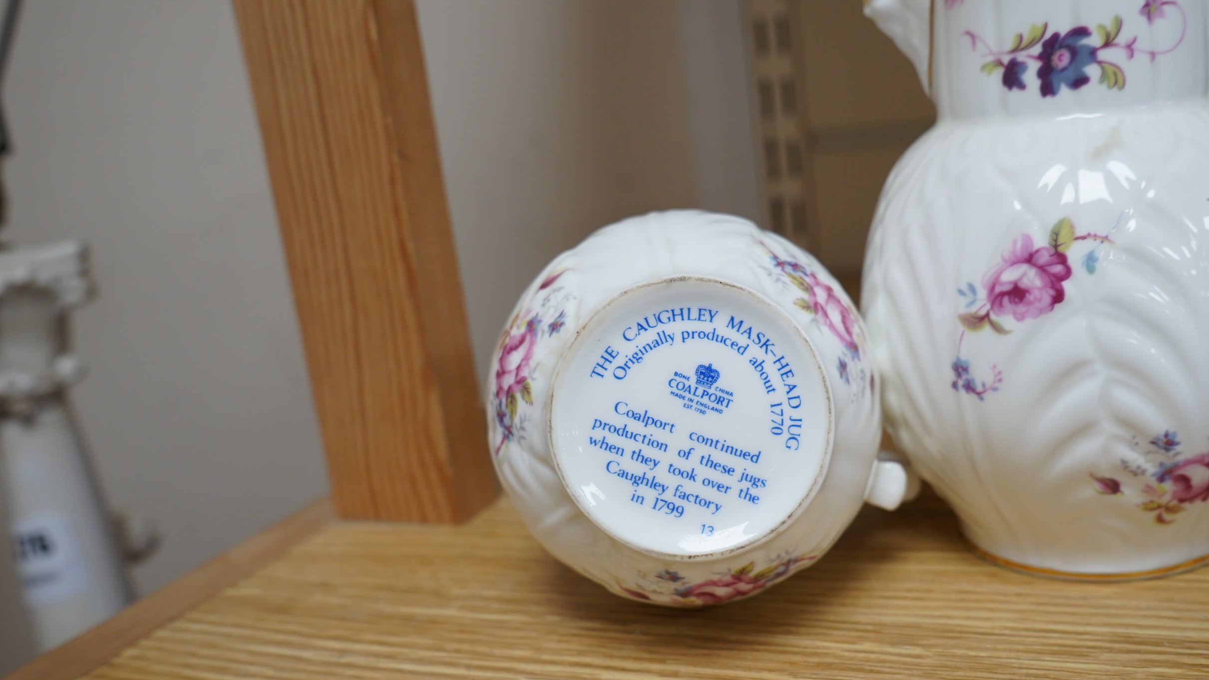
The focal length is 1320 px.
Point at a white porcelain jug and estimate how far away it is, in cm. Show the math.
Pixel: (688, 410)
Edges: (514, 313), (896, 506)
Size in pixels = sqrt((896 - 514)^2 + (506 - 313)^2) = 428 px
Actual size ≈ 9.8 cm
Distance = focal length * actual size / size in pixels = 1320 * 9.8 / 428 = 30.2 cm
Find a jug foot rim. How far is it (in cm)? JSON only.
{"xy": [1105, 576], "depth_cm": 33.5}
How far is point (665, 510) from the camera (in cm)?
30.1
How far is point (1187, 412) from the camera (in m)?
0.304
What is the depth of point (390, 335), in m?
0.410
